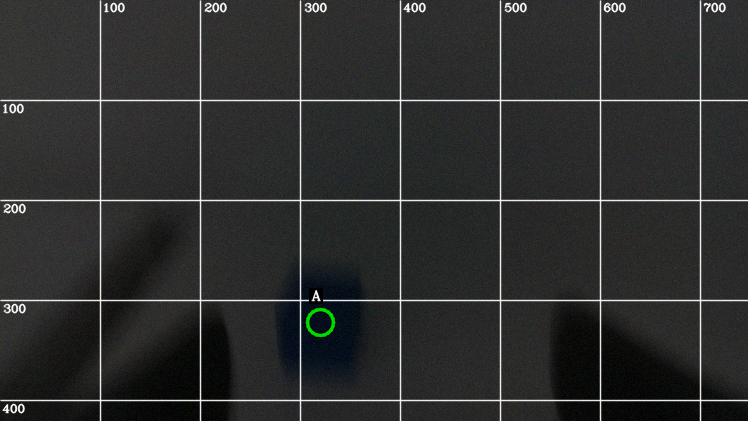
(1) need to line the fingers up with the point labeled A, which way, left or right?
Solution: Left
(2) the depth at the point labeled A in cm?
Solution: Approximately 34.2 cm
